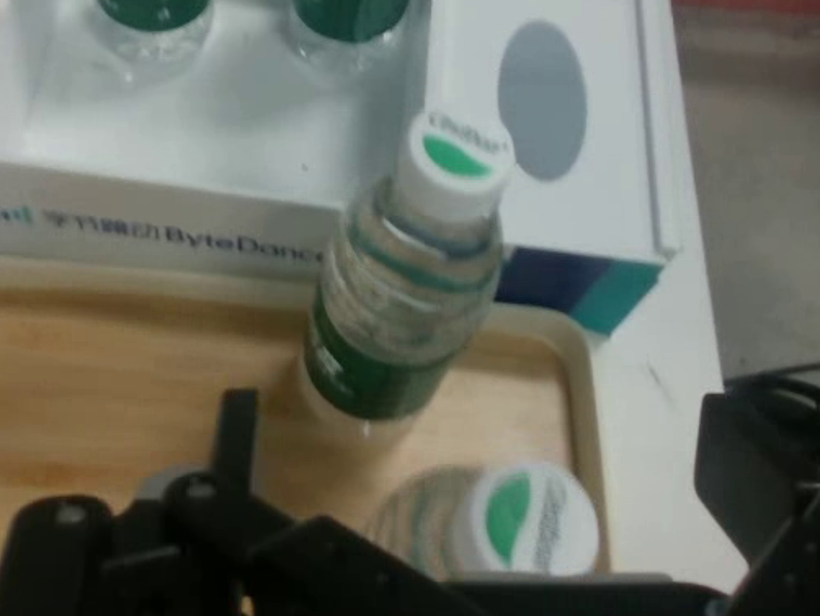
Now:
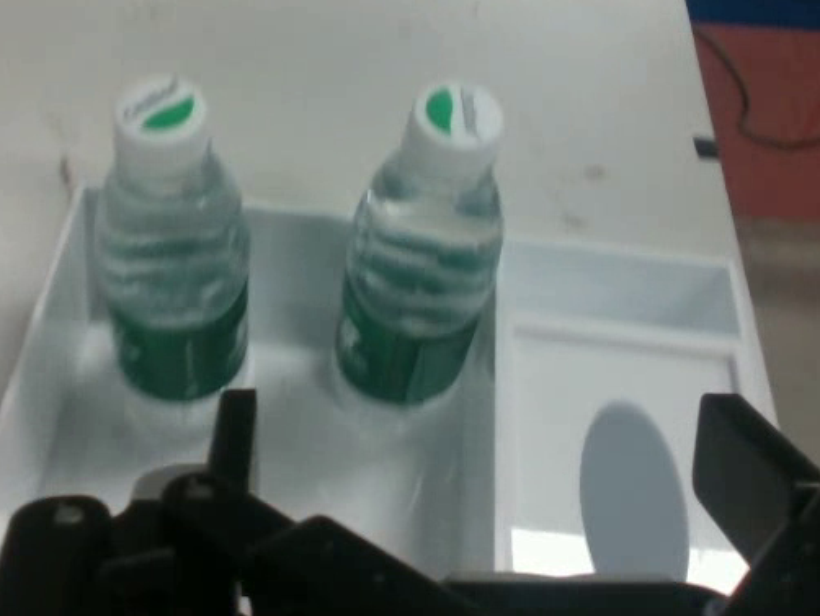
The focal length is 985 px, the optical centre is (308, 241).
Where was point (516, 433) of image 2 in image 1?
[448, 43]
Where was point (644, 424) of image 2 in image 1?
[558, 38]
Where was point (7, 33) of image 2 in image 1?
out of view
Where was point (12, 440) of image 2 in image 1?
[6, 39]
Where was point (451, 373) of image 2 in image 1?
[395, 10]
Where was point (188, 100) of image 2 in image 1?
out of view
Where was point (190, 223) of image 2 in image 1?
out of view
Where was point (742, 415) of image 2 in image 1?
on the gripper
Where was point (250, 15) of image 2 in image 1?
out of view
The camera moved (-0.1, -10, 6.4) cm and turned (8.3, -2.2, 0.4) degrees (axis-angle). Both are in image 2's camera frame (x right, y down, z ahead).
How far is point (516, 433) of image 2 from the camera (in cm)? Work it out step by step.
Match in image 1: (448, 43)
Lens distortion: small
With the camera's turn undone = (448, 43) rotated by (-8.3, 2.2, -0.4) degrees = (483, 186)
Shift in y = 186 − 433 = -247 px
Pixels from centre = 186 − 241 = -55 px
Depth = (focal length × move down − pixels from centre × move ahead) / shift = (985 × (-10) − (-55) × 6.4) / (-247) = (-9850 − (-352)) / (-247) = -9498 / (-247) = 38.5 cm
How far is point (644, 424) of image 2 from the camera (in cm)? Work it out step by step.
Match in image 1: (558, 38)
Lens distortion: small
With the camera's turn undone = (558, 38) rotated by (-8.3, 2.2, -0.4) degrees = (593, 180)
Shift in y = 180 − 424 = -244 px
Pixels from centre = 180 − 241 = -61 px
Depth = (focal length × move down − pixels from centre × move ahead) / shift = (985 × (-10) − (-61) × 6.4) / (-244) = (-9850 − (-390.4)) / (-244) = -9459.6 / (-244) = 38.8 cm
